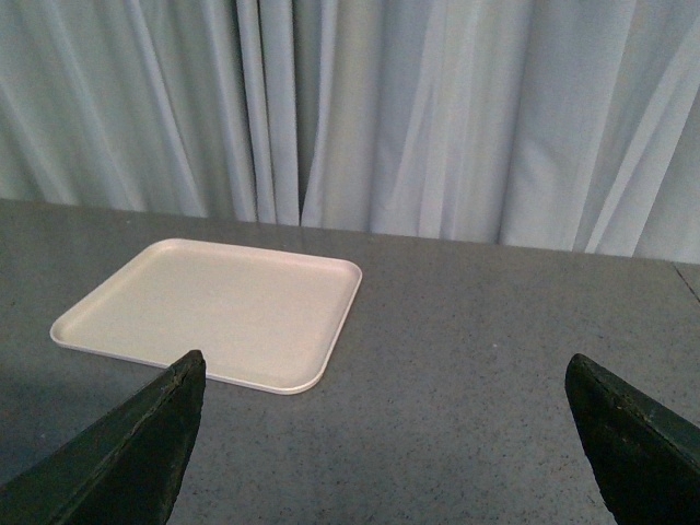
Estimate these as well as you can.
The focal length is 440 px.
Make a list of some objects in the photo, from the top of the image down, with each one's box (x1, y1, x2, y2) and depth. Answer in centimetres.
white curtain: [0, 0, 700, 262]; 49.9 cm
beige plastic tray: [50, 240, 362, 394]; 49.1 cm

